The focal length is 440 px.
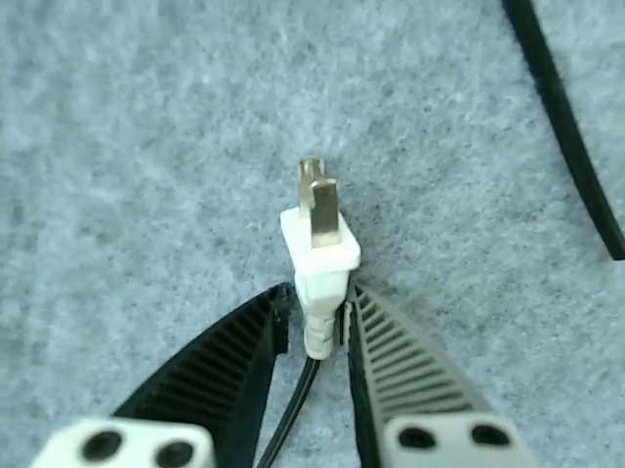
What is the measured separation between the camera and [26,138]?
0.09 m

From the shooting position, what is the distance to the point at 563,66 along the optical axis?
0.349 feet

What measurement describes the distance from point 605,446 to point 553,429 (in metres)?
0.04

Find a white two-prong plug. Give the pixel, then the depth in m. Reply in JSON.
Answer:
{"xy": [321, 245], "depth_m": 0.100}

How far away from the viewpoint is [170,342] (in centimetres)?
12.0

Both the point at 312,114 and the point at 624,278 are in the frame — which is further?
the point at 624,278

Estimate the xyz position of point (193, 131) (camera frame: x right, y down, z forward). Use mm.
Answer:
(-26, -23, 96)

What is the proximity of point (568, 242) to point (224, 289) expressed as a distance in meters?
0.10

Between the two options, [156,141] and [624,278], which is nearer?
[156,141]

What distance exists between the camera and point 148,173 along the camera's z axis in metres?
0.10

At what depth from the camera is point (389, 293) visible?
0.415 ft

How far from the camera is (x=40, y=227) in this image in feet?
0.33

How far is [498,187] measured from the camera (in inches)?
4.64

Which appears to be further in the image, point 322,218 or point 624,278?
point 624,278

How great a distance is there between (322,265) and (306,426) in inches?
2.84

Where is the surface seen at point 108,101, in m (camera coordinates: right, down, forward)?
(-0.042, -0.027, 0.091)

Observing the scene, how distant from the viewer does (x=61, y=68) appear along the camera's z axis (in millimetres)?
87

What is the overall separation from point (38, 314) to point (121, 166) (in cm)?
4.5
